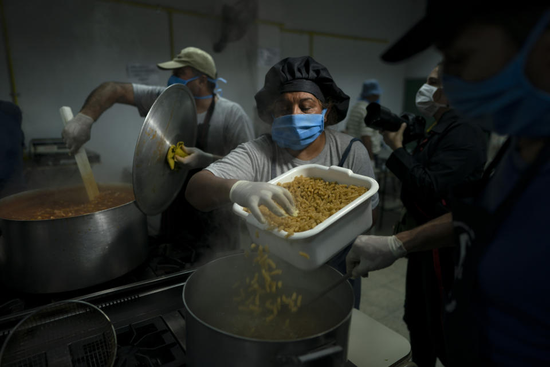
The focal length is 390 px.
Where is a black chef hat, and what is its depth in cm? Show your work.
Pixel: (299, 82)
Edge pixels: (264, 84), (349, 97)
Size in the image = √((349 - 264)² + (97 - 84)²) = 86 px
Real size ≈ 27.5 cm
Depth = focal length · real size / size in the image = 390 · 27.5 / 86 = 124.7 cm
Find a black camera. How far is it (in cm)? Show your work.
Pixel: (395, 122)
Edge pixels: (366, 113), (424, 131)
Size in the image = √((424 - 366)² + (131 - 113)²) = 61 px
Real size ≈ 25.7 cm
Depth = focal length · real size / size in the image = 390 · 25.7 / 61 = 164.3 cm
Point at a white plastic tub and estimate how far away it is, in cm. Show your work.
Pixel: (323, 231)
Edge pixels: (257, 243), (377, 188)
Size in the image = √((377 - 257)² + (243 - 188)²) = 132 px
Real size ≈ 31.2 cm
Depth = focal length · real size / size in the image = 390 · 31.2 / 132 = 92.2 cm
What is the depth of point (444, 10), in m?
0.64
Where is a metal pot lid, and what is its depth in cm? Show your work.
Pixel: (157, 145)
Edge pixels: (145, 213), (180, 85)
Size in the image = √((180 - 145)² + (213 - 85)²) = 133 px
Real size ≈ 44.8 cm
Depth = focal length · real size / size in the image = 390 · 44.8 / 133 = 131.4 cm
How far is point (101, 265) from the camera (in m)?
1.13
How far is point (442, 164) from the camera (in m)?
1.54
